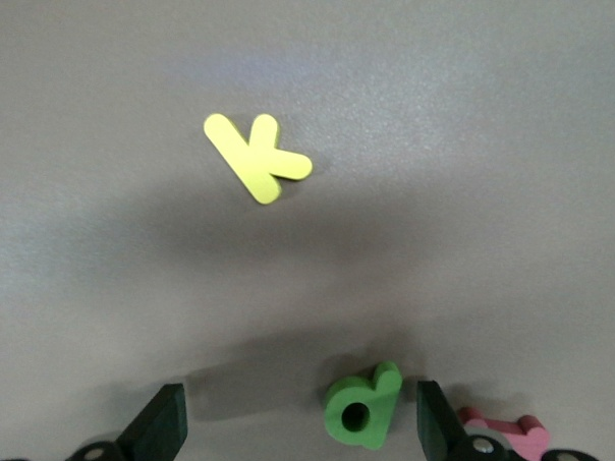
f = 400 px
Lining the jaws up with the pink letter at column 504, row 433 requires a translation of 7.5cm right and 0.7cm down.
Horizontally, the green letter at column 364, row 408 is offset from the gripper to the right.
